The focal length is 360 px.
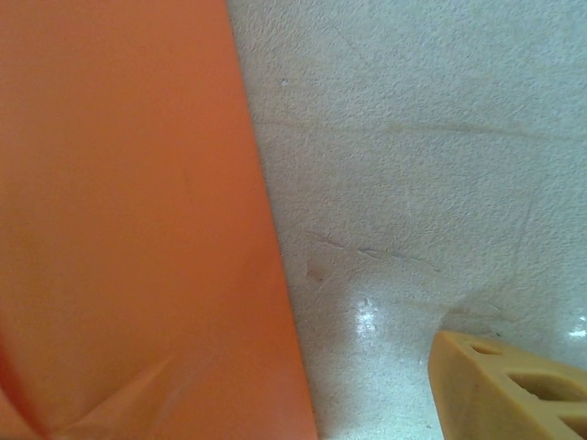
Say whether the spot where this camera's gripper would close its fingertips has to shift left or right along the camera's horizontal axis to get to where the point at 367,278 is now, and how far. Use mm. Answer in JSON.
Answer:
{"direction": "right", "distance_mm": 20}

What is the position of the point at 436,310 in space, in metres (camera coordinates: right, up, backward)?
(0.037, -0.024, -0.092)

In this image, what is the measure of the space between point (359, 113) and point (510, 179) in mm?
37

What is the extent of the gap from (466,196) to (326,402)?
7.4 cm

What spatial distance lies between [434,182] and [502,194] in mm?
15

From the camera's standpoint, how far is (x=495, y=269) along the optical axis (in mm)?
84

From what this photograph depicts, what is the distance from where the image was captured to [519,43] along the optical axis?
0.239ft

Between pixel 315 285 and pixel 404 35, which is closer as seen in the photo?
pixel 404 35

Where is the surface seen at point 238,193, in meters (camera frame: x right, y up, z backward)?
(-0.014, 0.006, -0.095)

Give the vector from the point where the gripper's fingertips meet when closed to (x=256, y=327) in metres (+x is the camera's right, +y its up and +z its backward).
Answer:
(-0.010, 0.004, -0.005)

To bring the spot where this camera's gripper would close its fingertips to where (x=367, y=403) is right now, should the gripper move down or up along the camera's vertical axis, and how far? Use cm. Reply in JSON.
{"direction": "down", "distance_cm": 2.1}

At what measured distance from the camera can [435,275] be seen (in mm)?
90

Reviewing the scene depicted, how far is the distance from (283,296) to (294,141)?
4.4cm

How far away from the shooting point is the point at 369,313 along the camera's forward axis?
98 mm

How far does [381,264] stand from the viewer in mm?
94

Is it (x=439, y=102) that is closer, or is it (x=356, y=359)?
(x=439, y=102)

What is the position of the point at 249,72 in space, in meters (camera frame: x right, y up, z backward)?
(-0.011, 0.038, -0.094)

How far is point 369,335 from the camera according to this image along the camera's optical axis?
10.0cm

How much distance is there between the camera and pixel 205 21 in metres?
0.09

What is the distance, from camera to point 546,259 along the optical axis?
0.08 meters

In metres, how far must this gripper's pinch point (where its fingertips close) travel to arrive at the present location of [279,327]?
0.01

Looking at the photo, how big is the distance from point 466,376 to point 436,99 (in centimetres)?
6.0

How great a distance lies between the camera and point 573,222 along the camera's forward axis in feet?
0.25
